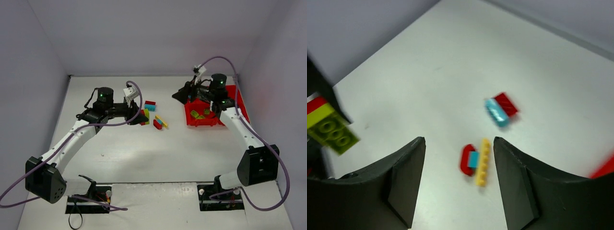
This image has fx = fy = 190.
Q1. How far are the tips of the gripper jaws from the yellow bar at pixel (482, 162)? Roughly is fine. Use a full sentence.
A1. From the end effector fingertips to the yellow bar at pixel (482, 162) it is 0.24 m.

Q2. Is the red arch at pixel (465, 159) less than 0.5 m from where the fingers end?
A2. yes

